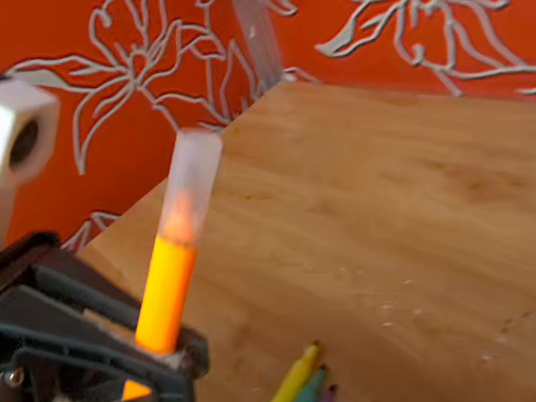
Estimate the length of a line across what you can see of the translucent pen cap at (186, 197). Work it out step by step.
Physical size ≈ 3.7 cm
Edges: (176, 243), (201, 131)
Size in the image = √((201 − 176)² + (243 − 131)²) = 115 px
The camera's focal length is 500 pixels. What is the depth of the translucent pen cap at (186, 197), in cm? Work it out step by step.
Distance from the camera = focal length × physical size / size in the image = 500 × 3.7 / 115 = 16.1 cm
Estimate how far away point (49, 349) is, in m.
0.182
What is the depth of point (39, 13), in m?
0.693
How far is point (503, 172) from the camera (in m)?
0.532
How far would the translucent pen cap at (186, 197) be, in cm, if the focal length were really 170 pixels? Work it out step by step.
Distance from the camera = focal length × physical size / size in the image = 170 × 3.7 / 115 = 5.5 cm
